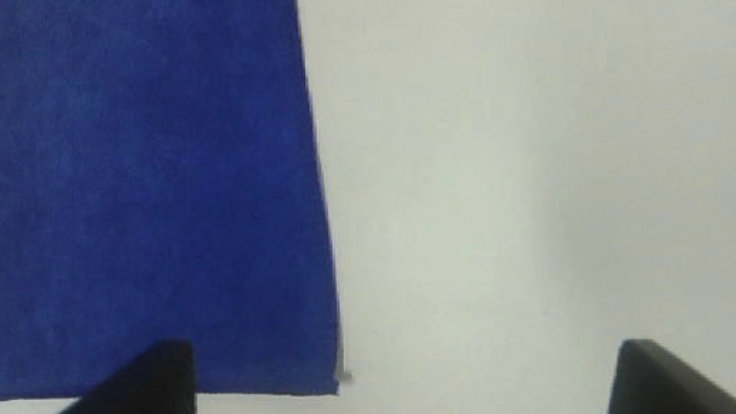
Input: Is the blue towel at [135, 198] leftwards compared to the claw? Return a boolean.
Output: True
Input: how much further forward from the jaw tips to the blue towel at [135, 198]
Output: Something like 21.0 cm.
